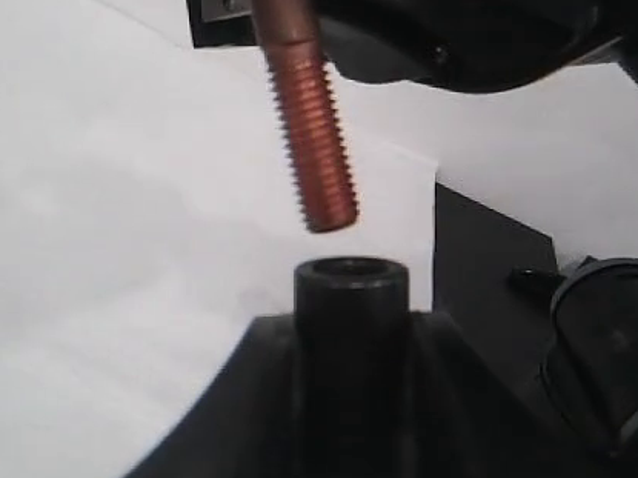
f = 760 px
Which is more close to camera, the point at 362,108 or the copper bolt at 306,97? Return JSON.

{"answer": "copper bolt at 306,97"}

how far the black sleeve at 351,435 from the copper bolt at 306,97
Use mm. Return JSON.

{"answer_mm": 52}

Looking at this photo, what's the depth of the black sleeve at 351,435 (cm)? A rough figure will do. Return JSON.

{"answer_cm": 11}

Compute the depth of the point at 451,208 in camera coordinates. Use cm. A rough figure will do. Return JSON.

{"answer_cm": 69}

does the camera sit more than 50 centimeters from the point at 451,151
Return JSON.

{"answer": true}

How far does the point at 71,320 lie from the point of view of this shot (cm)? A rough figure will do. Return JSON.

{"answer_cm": 43}

